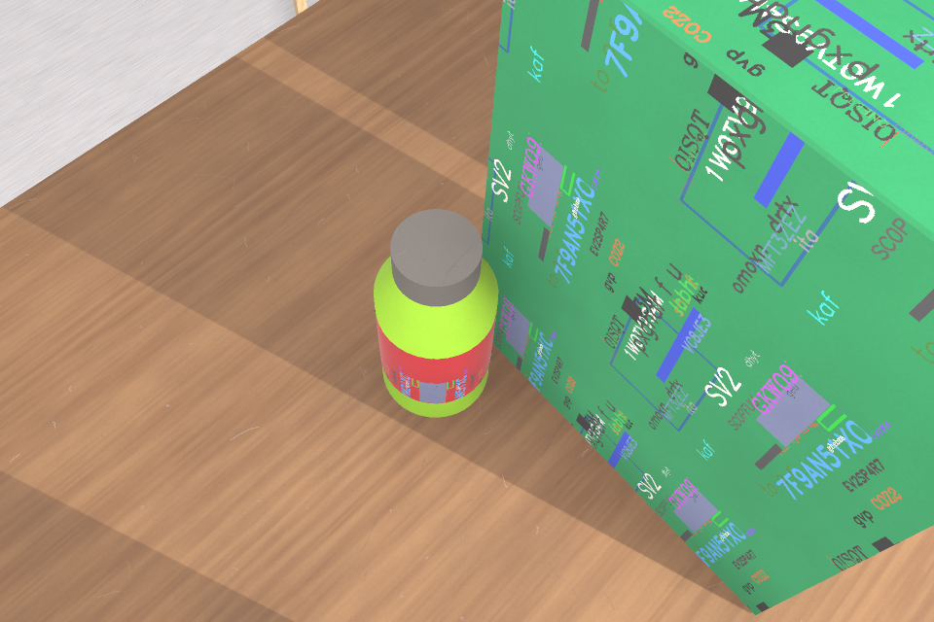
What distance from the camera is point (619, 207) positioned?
0.23 metres

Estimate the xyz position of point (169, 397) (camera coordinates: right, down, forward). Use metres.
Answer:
(-0.121, 0.035, 0.351)

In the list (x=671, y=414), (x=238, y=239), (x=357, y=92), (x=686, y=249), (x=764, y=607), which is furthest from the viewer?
(x=357, y=92)

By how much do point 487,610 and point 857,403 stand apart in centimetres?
16.7

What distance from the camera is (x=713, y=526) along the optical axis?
30.0 cm

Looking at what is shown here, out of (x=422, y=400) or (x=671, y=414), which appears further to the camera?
(x=422, y=400)

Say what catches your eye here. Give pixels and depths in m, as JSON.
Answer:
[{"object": "bottle", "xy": [436, 314], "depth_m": 0.285}]

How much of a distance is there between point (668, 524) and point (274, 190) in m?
0.23

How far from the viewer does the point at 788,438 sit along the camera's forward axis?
231mm

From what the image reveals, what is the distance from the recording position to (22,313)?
1.202 ft

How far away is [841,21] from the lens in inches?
7.15

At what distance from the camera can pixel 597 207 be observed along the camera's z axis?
0.783 ft

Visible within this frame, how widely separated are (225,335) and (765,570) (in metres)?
0.23

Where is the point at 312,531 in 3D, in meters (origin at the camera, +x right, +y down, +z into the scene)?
(-0.059, 0.084, 0.327)

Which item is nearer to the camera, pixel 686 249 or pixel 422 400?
pixel 686 249

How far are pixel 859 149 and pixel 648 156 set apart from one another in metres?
0.05

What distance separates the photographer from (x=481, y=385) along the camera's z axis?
0.35 m

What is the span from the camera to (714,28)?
17.9cm
